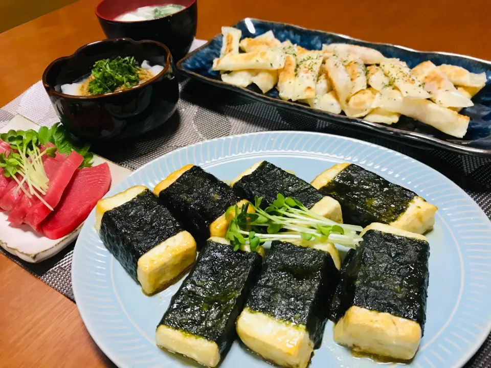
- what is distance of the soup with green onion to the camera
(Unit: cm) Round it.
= 55
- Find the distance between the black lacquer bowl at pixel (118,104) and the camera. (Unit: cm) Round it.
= 40
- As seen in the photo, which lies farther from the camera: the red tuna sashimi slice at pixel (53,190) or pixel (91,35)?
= pixel (91,35)
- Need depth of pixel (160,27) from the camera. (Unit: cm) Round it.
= 49
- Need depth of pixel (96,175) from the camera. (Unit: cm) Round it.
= 39
